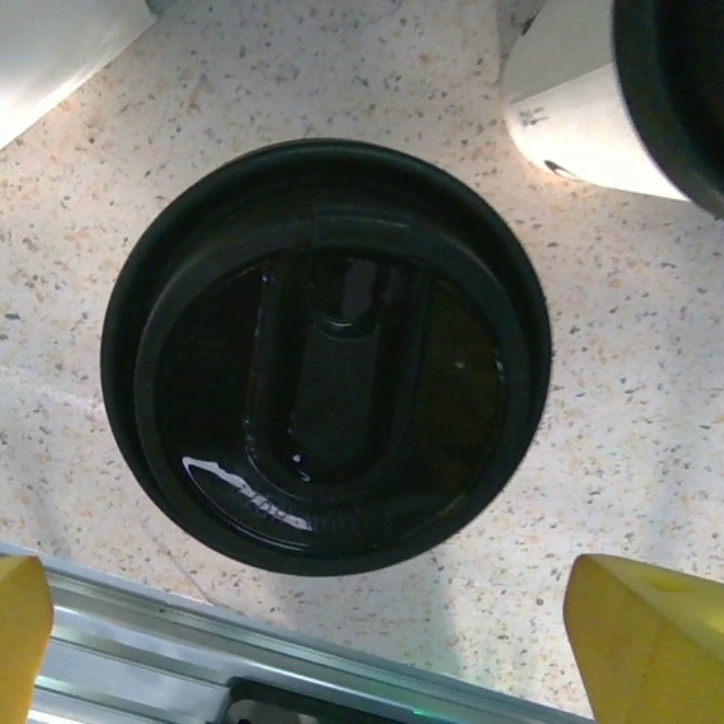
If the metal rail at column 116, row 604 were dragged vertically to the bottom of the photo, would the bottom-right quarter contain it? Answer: No
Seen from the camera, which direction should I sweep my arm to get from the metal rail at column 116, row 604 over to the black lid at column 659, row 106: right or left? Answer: Right
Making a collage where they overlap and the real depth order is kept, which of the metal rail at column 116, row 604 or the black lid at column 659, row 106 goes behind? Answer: The metal rail
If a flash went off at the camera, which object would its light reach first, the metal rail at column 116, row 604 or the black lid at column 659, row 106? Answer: The black lid
